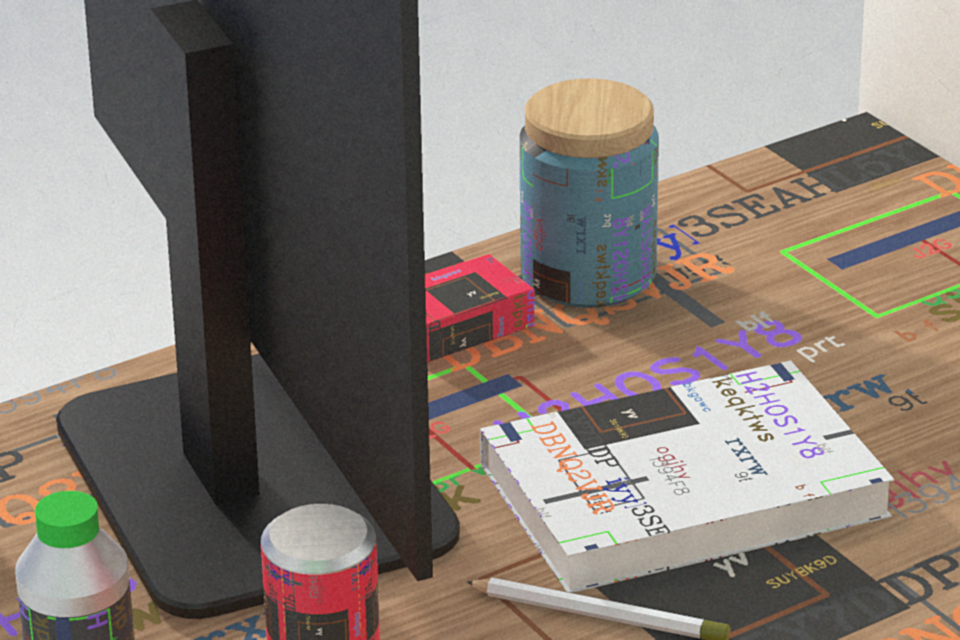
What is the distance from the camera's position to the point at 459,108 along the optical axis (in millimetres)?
3915

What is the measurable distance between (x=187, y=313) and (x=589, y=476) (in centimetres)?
23.0

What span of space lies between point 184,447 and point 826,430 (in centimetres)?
35.0

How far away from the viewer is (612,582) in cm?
164.9

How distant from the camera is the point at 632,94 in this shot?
6.119ft

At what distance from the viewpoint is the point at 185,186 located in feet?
5.280

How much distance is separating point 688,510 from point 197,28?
360 millimetres

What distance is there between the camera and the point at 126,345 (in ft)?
11.328

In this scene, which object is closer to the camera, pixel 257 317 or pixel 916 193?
pixel 257 317

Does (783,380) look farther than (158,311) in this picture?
No

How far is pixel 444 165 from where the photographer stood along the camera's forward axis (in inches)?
149.23

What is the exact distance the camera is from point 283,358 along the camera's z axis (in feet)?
5.274

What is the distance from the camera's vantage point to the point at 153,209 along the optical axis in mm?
3709

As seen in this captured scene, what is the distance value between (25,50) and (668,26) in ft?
2.716

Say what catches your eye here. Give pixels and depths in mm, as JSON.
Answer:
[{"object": "monitor", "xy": [272, 272], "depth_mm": 1592}, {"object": "jar", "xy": [588, 192], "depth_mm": 1836}]

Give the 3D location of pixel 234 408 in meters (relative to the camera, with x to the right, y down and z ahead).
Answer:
(-0.129, 0.047, 1.670)

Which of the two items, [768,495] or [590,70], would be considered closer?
[768,495]

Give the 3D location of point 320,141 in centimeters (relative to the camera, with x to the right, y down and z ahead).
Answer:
(-7.4, -8.3, 146.8)
